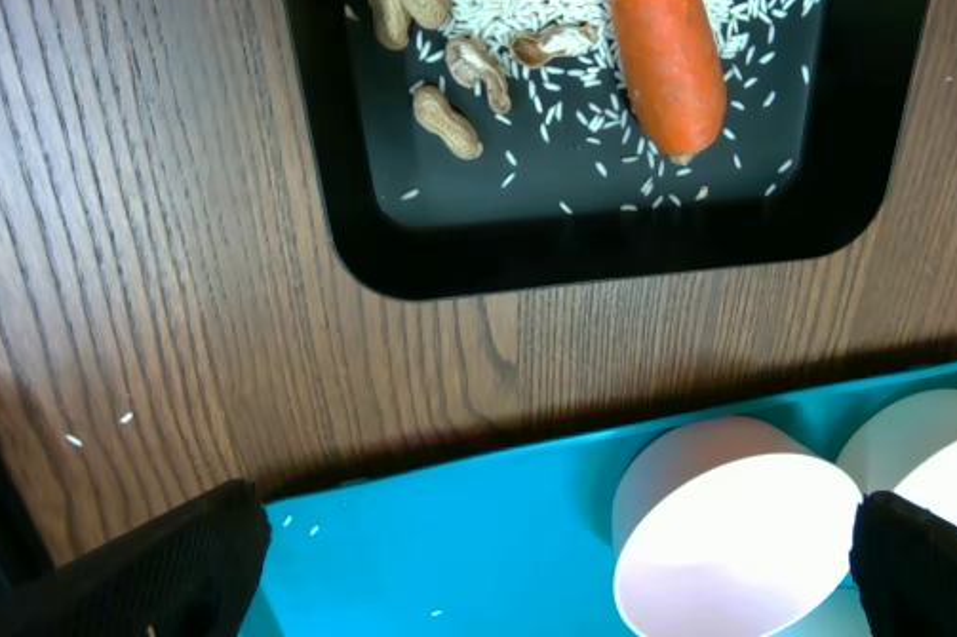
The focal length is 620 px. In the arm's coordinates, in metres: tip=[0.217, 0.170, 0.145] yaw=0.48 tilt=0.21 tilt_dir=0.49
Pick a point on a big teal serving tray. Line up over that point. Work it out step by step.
Big teal serving tray: pixel (455, 548)
Spot straight below the gripper: (473, 212)
Error right in the image ≈ -0.018 m
Error up in the image ≈ -0.170 m
Image right, in the arm's axes = (cos(yaw), sin(yaw)) = (cos(0.48), sin(0.48)) = (0.887, 0.462)
Image up, in the arm's axes = (-sin(yaw), cos(yaw)) = (-0.462, 0.887)
Move = error right × image right + error up × image up = -0.018 × (0.887, 0.462) + (-0.170) × (-0.462, 0.887) = (0.063, -0.159) m
New position = tip + move = (0.217, 0.170) + (0.063, -0.159) = (0.280, 0.011) m
Length of the move = √(0.063² + (-0.159)²) = 0.171 m
Lined up already (within 0.02 m)? 0.171 ≥ 0.02, so no
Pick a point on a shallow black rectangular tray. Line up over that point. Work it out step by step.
Shallow black rectangular tray: pixel (476, 244)
Spot straight below the gripper: (473, 212)
Error right in the image ≈ 0.000 m
Error up in the image ≈ -0.010 m
Image right, in the arm's axes = (cos(yaw), sin(yaw)) = (cos(0.48), sin(0.48)) = (0.887, 0.462)
Image up, in the arm's axes = (-sin(yaw), cos(yaw)) = (-0.462, 0.887)
Move = error right × image right + error up × image up = 0.000 × (0.887, 0.462) + (-0.010) × (-0.462, 0.887) = (0.005, -0.009) m
New position = tip + move = (0.217, 0.170) + (0.005, -0.009) = (0.222, 0.161) m
Length of the move = √(0.005² + (-0.009)²) = 0.010 m
Lined up already (within 0.02 m)? 0.010 < 0.02, so yes
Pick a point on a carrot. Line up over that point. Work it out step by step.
Carrot: pixel (666, 40)
Spot straight below the gripper: (473, 212)
Error right in the image ≈ 0.060 m
Error up in the image ≈ 0.060 m
Image right, in the arm's axes = (cos(yaw), sin(yaw)) = (cos(0.48), sin(0.48)) = (0.887, 0.462)
Image up, in the arm's axes = (-sin(yaw), cos(yaw)) = (-0.462, 0.887)
Move = error right × image right + error up × image up = 0.060 × (0.887, 0.462) + 0.060 × (-0.462, 0.887) = (0.025, 0.081) m
New position = tip + move = (0.217, 0.170) + (0.025, 0.081) = (0.242, 0.251) m
Length of the move = √(0.025² + 0.081²) = 0.085 m
Lined up already (within 0.02 m)? 0.085 ≥ 0.02, so no
